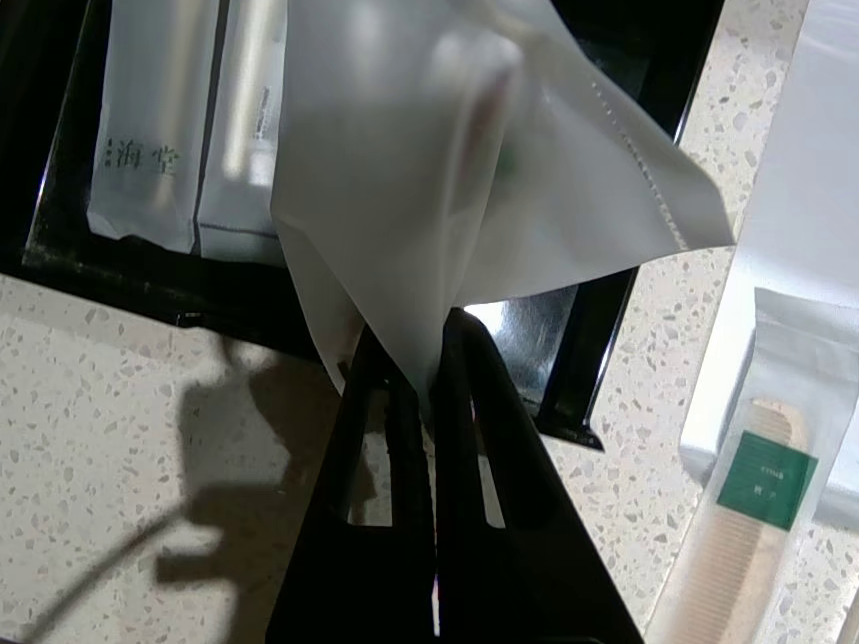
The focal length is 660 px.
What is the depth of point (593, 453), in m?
0.235
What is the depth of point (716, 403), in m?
0.234
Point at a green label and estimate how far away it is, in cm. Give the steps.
Pixel: (767, 490)
Opposite edges: (752, 518), (781, 444)
Span in the image = sqrt((781 - 752)^2 + (518 - 444)^2) = 79 px
Physical span: about 2.9 cm
Depth = focal length * physical span / span in the image = 660 * 2.9 / 79 = 24.2 cm
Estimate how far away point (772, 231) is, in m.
0.354
